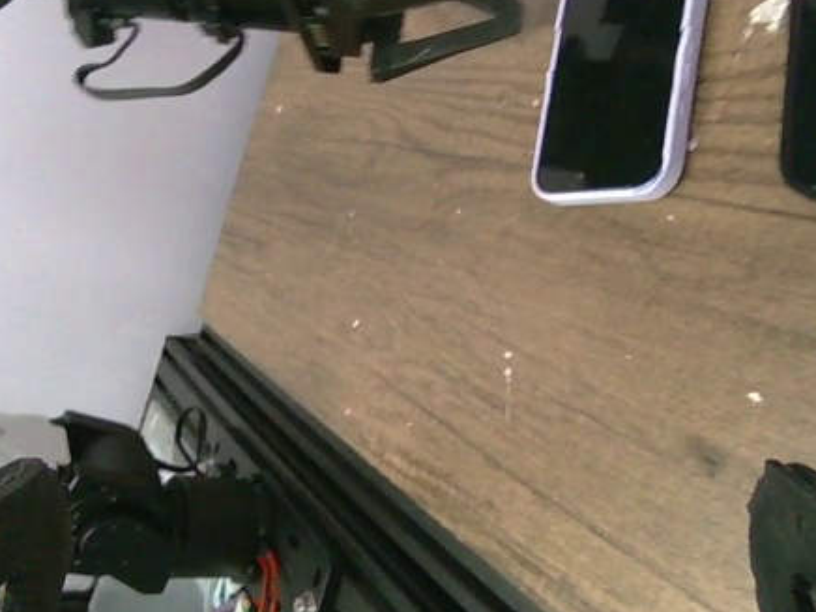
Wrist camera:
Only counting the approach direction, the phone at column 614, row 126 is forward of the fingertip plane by 23.5 centimeters.
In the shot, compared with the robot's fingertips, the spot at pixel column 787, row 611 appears lower.
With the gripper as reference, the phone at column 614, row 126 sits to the right.
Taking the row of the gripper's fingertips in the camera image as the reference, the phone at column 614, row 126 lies above it.
